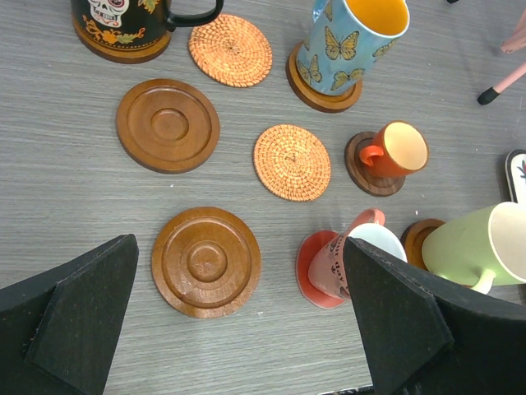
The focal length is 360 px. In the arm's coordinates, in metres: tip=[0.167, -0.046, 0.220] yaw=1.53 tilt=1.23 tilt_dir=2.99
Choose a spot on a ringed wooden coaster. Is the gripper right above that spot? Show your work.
Ringed wooden coaster: at (205, 255)
Going straight down, the gripper lands at: (176, 287)
Error right in the image ≈ 0.028 m
Error up in the image ≈ 0.031 m
Image right, in the arm's axes = (cos(yaw), sin(yaw)) = (cos(1.53), sin(1.53)) = (0.041, 0.999)
Image up, in the arm's axes = (-sin(yaw), cos(yaw)) = (-0.999, 0.041)
Move = error right × image right + error up × image up = 0.028 × (0.041, 0.999) + 0.031 × (-0.999, 0.041) = (-0.030, 0.029) m
Target = tip + move = (0.167, -0.046) + (-0.030, 0.029) = (0.137, -0.017) m
Distance to move = √((-0.030)² + 0.029²) = 0.042 m
Lined up (within 0.02 m)? 0.042 ≥ 0.02, so no
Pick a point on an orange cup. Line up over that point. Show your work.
Orange cup: at (394, 156)
Going straight down, the gripper lands at: (176, 287)
Error right in the image ≈ 0.225 m
Error up in the image ≈ 0.143 m
Image right, in the arm's axes = (cos(yaw), sin(yaw)) = (cos(1.53), sin(1.53)) = (0.041, 0.999)
Image up, in the arm's axes = (-sin(yaw), cos(yaw)) = (-0.999, 0.041)
Move = error right × image right + error up × image up = 0.225 × (0.041, 0.999) + 0.143 × (-0.999, 0.041) = (-0.134, 0.231) m
Target = tip + move = (0.167, -0.046) + (-0.134, 0.231) = (0.033, 0.185) m
Distance to move = √((-0.134)² + 0.231²) = 0.267 m
Lined up before the move (within 0.02 m)? 0.267 ≥ 0.02, so no
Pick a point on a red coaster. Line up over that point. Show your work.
Red coaster: at (310, 243)
Going straight down, the gripper lands at: (176, 287)
Error right in the image ≈ 0.145 m
Error up in the image ≈ 0.052 m
Image right, in the arm's axes = (cos(yaw), sin(yaw)) = (cos(1.53), sin(1.53)) = (0.041, 0.999)
Image up, in the arm's axes = (-sin(yaw), cos(yaw)) = (-0.999, 0.041)
Move = error right × image right + error up × image up = 0.145 × (0.041, 0.999) + 0.052 × (-0.999, 0.041) = (-0.046, 0.147) m
Target = tip + move = (0.167, -0.046) + (-0.046, 0.147) = (0.121, 0.101) m
Distance to move = √((-0.046)² + 0.147²) = 0.154 m
Lined up before the move (within 0.02 m)? 0.154 ≥ 0.02, so no
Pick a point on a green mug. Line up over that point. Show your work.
Green mug: at (486, 250)
Going straight down, the gripper lands at: (176, 287)
Error right in the image ≈ 0.282 m
Error up in the image ≈ 0.033 m
Image right, in the arm's axes = (cos(yaw), sin(yaw)) = (cos(1.53), sin(1.53)) = (0.041, 0.999)
Image up, in the arm's axes = (-sin(yaw), cos(yaw)) = (-0.999, 0.041)
Move = error right × image right + error up × image up = 0.282 × (0.041, 0.999) + 0.033 × (-0.999, 0.041) = (-0.021, 0.283) m
Target = tip + move = (0.167, -0.046) + (-0.021, 0.283) = (0.146, 0.237) m
Distance to move = √((-0.021)² + 0.283²) = 0.284 m
Lined up before the move (within 0.02 m)? 0.284 ≥ 0.02, so no
